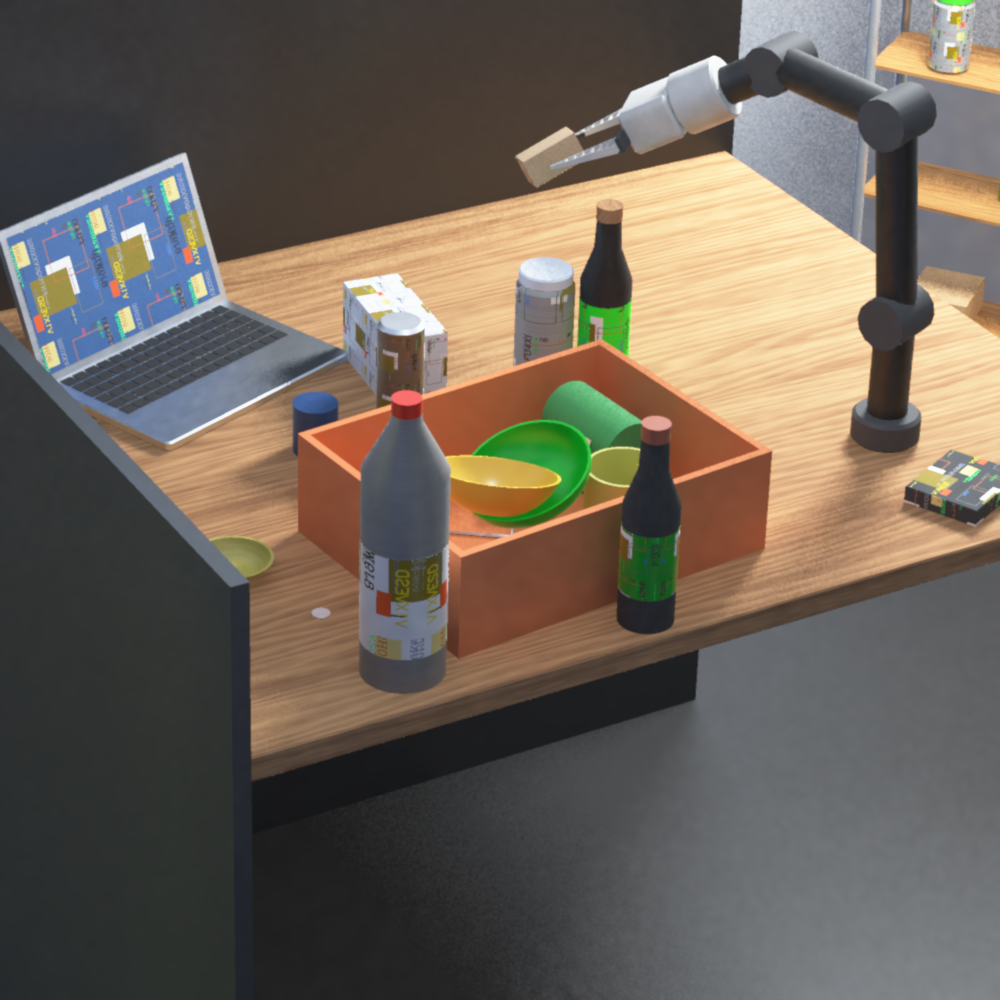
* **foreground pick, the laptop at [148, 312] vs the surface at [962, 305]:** the laptop at [148, 312]
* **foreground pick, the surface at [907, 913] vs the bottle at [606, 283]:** the bottle at [606, 283]
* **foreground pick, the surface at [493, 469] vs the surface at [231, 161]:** the surface at [493, 469]
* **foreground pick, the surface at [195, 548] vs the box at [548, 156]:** the surface at [195, 548]
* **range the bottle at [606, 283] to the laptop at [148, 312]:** 0.55 meters
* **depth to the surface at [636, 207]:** 4.45 meters
